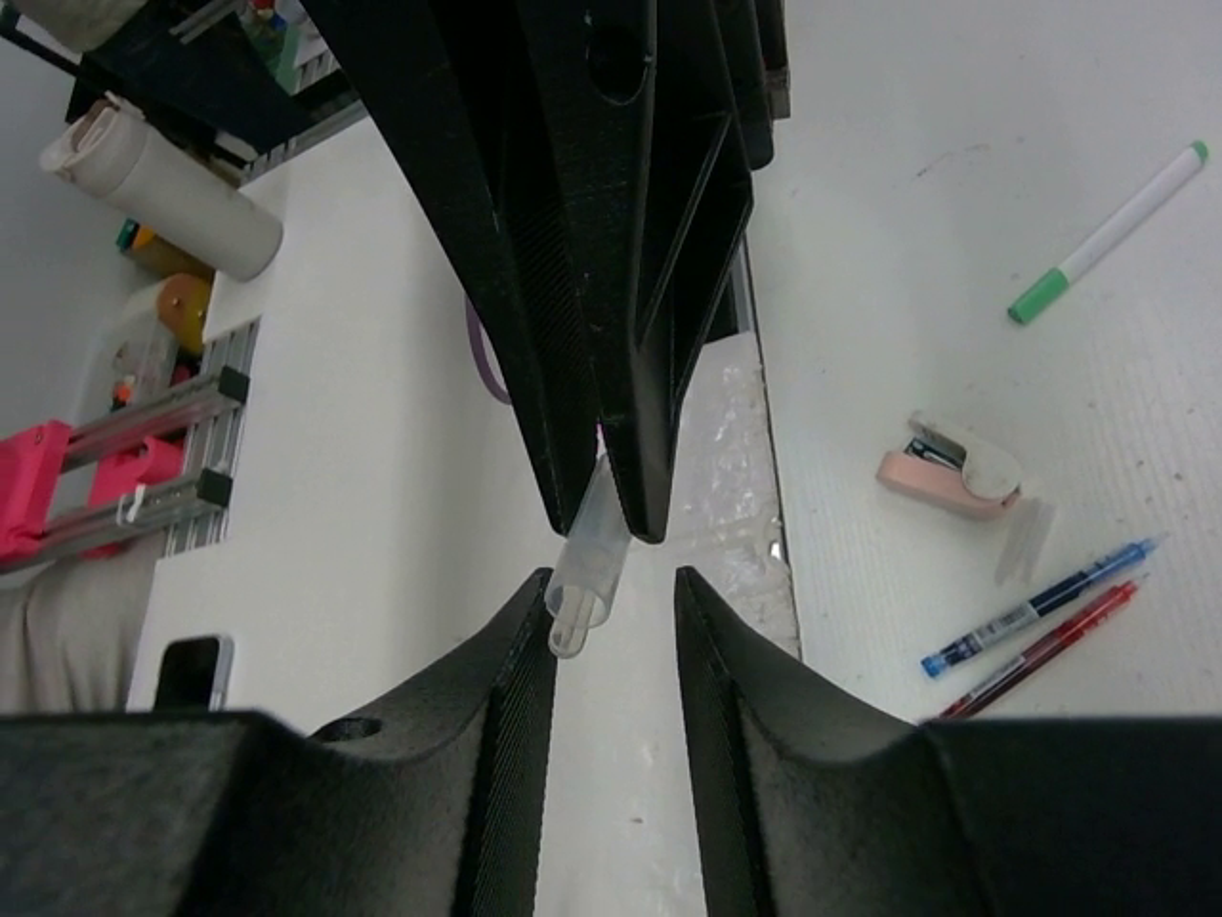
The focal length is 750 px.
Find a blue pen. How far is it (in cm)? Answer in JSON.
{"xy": [1131, 554], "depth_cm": 33.6}
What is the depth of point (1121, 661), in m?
0.33
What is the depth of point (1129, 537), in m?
0.34
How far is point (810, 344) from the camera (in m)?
0.46
